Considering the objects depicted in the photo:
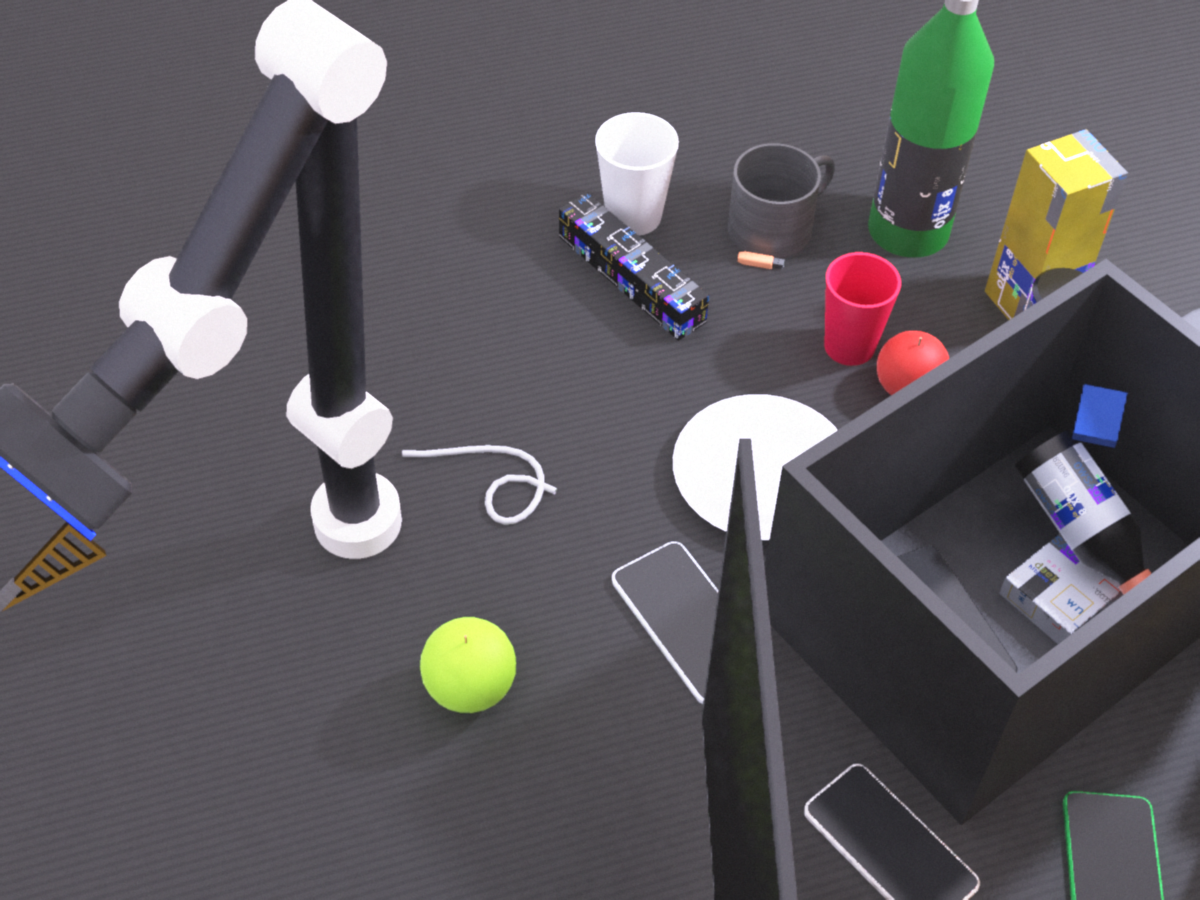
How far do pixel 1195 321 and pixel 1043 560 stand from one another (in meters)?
0.366

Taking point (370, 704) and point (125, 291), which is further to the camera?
point (370, 704)

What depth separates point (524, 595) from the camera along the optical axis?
1510 millimetres

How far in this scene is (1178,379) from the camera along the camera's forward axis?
1452 mm

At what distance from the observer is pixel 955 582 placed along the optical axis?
1513 mm

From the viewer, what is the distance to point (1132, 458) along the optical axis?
155.5cm

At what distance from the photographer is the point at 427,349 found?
168.4 centimetres

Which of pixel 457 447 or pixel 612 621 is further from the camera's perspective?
pixel 457 447

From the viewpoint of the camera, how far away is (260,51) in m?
1.141

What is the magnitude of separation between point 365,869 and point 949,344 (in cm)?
78.7

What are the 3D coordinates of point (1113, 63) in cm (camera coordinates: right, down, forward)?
(60.6, -45.6, 196.8)

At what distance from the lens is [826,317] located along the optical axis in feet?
5.417

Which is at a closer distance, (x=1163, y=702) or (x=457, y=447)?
(x=1163, y=702)

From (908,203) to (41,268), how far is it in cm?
90.3

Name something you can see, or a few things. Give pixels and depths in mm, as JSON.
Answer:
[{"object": "mug", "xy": [776, 183], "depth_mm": 1797}, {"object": "box", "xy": [633, 266], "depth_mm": 1698}]

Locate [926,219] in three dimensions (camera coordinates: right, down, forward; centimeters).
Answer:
(33.8, -23.9, 172.7)

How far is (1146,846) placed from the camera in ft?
4.476

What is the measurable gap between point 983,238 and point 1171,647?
0.535m
